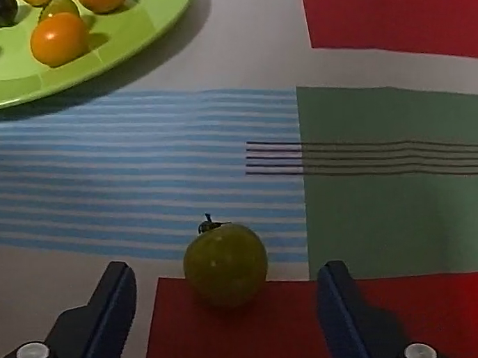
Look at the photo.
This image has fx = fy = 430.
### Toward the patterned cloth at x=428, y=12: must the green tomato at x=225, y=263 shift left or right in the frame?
Right

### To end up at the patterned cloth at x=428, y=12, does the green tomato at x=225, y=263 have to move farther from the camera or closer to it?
Farther

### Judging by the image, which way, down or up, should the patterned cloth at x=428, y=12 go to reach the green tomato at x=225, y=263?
Down

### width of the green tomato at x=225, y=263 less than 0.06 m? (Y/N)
Y

